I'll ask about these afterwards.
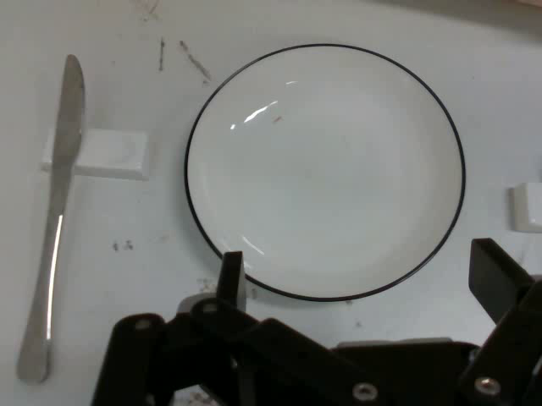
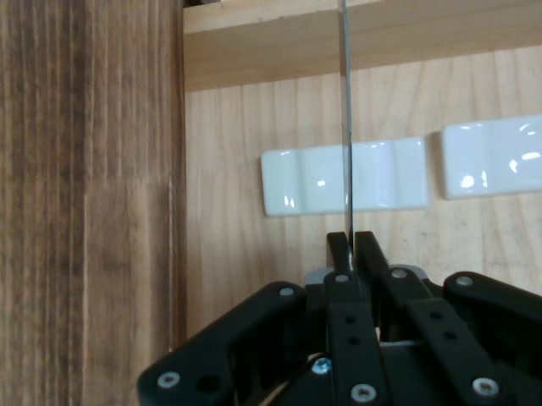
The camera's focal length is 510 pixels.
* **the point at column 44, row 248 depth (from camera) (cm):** 27.0
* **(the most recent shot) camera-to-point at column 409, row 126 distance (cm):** 33.0
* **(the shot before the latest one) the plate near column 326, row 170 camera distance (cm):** 36.6
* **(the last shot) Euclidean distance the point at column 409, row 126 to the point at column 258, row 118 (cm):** 10.2
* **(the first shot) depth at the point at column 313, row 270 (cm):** 34.0
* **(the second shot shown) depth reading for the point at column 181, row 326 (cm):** 25.3
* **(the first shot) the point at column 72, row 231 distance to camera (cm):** 36.5
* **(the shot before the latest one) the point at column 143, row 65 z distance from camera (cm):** 40.8
